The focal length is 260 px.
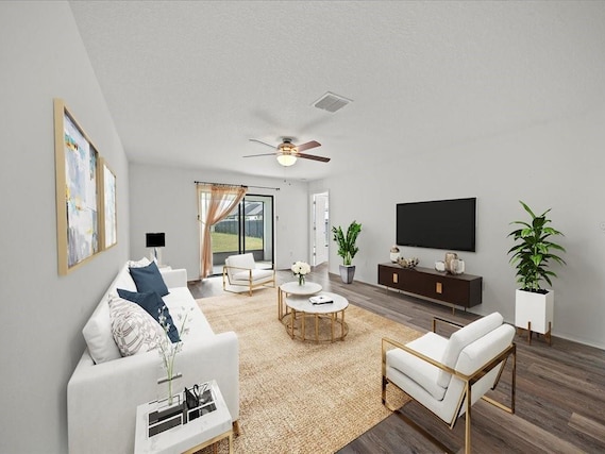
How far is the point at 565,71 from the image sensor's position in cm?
207

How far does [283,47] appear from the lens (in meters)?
1.84

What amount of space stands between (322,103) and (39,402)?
280cm

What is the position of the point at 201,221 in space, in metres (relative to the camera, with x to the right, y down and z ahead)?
(-2.39, -0.12, 6.27)

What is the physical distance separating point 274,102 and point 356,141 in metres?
1.68

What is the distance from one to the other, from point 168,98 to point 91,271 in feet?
5.74

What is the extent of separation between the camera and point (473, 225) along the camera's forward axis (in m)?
3.86

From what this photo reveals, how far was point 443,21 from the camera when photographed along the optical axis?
1.57 metres

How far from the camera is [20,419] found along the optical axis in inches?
36.7

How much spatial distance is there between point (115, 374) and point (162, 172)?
17.5ft

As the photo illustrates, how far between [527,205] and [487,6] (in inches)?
112

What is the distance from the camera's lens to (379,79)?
7.21ft

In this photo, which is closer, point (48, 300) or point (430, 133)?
point (48, 300)

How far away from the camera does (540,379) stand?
2242 millimetres

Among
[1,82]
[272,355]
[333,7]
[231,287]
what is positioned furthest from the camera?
[231,287]

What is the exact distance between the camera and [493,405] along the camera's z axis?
194 cm

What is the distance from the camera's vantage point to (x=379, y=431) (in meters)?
1.75

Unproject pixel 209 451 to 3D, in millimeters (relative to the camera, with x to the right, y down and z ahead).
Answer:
(-575, 1409, 1646)

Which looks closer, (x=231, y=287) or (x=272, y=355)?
(x=272, y=355)

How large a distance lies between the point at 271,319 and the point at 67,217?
2.87 metres

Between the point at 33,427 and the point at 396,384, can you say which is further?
the point at 396,384

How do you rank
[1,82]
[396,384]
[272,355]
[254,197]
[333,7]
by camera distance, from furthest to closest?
1. [254,197]
2. [272,355]
3. [396,384]
4. [333,7]
5. [1,82]

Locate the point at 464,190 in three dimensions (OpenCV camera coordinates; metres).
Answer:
(2.59, -0.58, 4.00)
